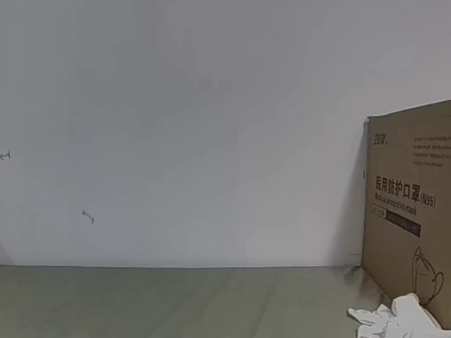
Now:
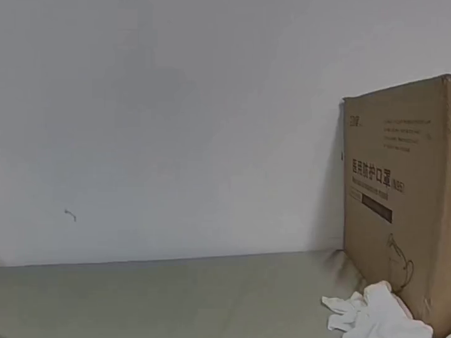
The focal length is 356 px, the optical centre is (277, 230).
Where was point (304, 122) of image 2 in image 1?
[329, 138]
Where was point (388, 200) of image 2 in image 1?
[416, 215]
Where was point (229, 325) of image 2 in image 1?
[257, 333]
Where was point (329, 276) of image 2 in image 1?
[351, 290]
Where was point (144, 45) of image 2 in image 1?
[175, 52]
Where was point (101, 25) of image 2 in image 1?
[133, 28]
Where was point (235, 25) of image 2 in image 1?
[266, 39]
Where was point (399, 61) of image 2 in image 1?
[421, 84]
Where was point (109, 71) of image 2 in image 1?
[138, 75]
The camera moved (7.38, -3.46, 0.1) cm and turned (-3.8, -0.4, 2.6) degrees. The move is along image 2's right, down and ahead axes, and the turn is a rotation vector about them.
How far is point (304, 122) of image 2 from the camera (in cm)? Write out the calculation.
Match in image 1: (329, 138)
Lens distortion: small
Without the rotation = (329, 138) rotated by (3.8, 0.4, -2.6) degrees = (328, 110)
Parallax in x = 328 - 304 = 24 px
Pixels from centre = 328 - 277 = 51 px
Depth = (focal length * move right - pixels from centre * move ahead) / parallax = (356 * 7.38 - 51 * 0.1) / 24 = (2627.28 - 5.1) / 24 = 2622.18 / 24 = 109.3 cm
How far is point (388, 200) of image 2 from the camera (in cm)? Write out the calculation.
Match in image 1: (416, 215)
Lens distortion: too large to triangulate
Estimated depth: about 77.7 cm
